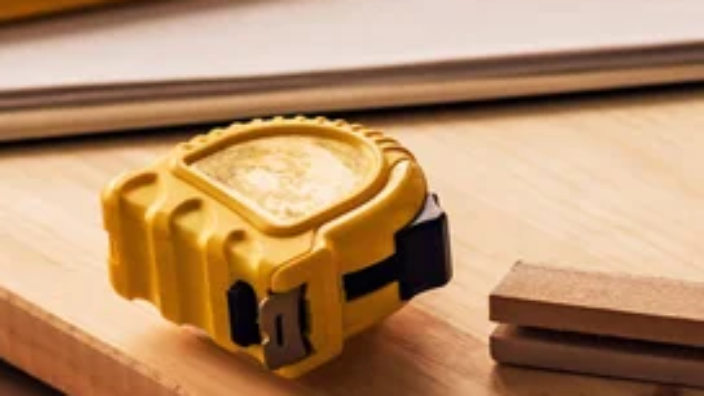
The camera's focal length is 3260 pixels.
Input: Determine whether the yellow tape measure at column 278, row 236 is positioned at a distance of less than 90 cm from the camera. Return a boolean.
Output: True
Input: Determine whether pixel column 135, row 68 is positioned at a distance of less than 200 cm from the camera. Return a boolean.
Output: True
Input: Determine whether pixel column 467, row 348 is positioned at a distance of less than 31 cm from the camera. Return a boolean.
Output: False
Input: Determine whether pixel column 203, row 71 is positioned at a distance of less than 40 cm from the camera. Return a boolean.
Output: False
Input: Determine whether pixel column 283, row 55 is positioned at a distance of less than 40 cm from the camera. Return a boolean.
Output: False
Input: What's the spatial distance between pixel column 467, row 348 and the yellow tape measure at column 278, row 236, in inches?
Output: I get 1.9 in.
